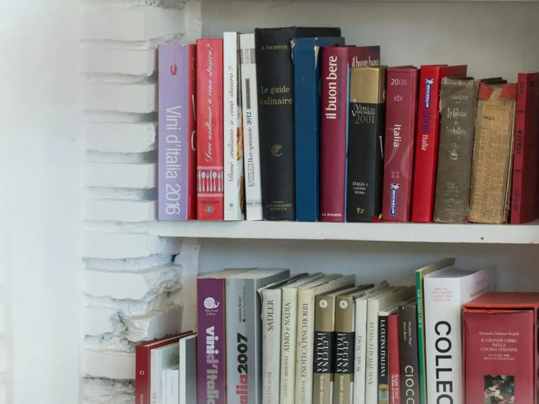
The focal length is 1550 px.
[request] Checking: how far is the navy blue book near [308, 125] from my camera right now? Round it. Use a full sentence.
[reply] Looking through the camera, the navy blue book near [308, 125] is about 196 centimeters away.
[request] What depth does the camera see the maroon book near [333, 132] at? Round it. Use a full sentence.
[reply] The z-distance from the camera to the maroon book near [333, 132] is 196 centimeters.
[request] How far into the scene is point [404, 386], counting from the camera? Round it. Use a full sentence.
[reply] Relative to the camera, point [404, 386] sits at a depth of 190 centimeters.
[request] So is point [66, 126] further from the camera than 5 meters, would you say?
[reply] no
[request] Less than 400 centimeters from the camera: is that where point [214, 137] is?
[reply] yes
